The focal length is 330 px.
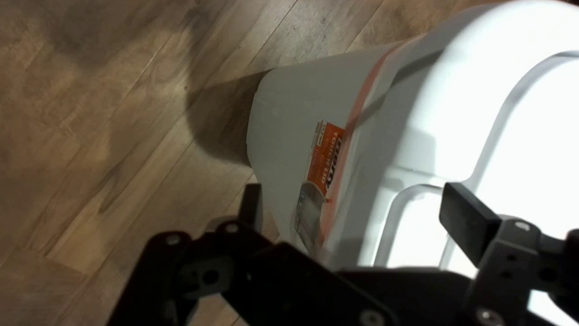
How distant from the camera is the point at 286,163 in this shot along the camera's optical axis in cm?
40.9

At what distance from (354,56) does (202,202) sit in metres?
0.540

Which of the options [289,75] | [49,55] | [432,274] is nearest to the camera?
[432,274]

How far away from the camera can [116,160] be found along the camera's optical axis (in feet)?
2.224

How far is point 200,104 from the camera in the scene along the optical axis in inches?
27.29

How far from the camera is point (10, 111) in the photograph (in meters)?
0.605

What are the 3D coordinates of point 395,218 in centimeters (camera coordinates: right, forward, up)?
(5.7, 18.2, -3.0)

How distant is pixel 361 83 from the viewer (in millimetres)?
257

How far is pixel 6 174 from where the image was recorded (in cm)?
63.1

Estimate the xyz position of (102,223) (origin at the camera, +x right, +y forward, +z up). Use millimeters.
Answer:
(-399, 703, -126)

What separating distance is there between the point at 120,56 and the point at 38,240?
1.341 feet

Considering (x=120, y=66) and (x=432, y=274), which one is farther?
(x=120, y=66)

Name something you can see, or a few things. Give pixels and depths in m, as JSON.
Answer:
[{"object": "small rounded panel", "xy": [418, 226], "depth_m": 0.183}, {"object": "lid", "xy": [479, 95], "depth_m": 0.170}, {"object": "orange label", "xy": [327, 155], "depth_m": 0.283}]

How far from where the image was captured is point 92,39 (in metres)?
0.610

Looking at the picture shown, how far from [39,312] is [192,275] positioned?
2.767 ft

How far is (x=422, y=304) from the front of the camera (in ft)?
0.278

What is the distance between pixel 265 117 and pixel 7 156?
0.494m

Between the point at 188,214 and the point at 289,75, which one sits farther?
the point at 188,214
